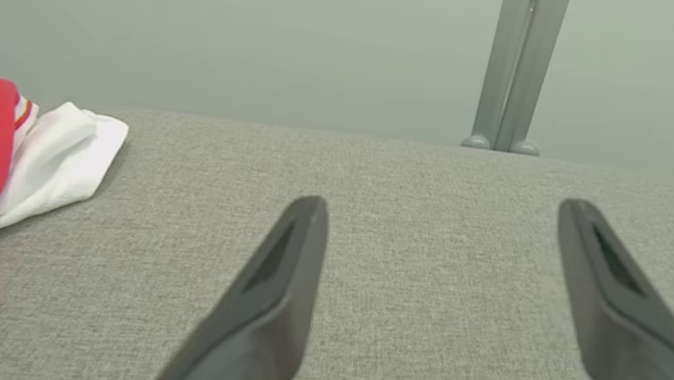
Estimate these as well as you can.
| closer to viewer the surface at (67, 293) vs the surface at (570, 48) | surface at (67, 293) |
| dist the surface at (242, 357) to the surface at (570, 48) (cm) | 69.1 |
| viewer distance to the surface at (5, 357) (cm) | 23.8 |
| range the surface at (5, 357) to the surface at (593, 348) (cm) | 23.0 |
